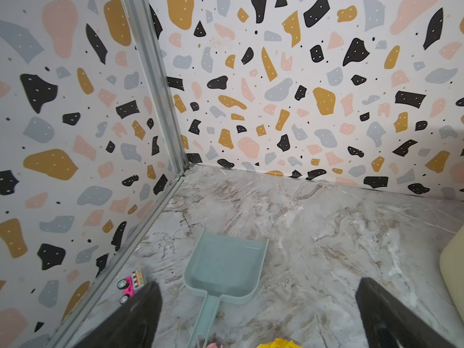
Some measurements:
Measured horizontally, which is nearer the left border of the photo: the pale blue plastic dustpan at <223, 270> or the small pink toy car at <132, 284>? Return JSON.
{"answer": "the small pink toy car"}
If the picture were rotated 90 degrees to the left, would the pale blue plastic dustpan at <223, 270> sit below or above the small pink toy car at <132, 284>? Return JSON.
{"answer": "above"}
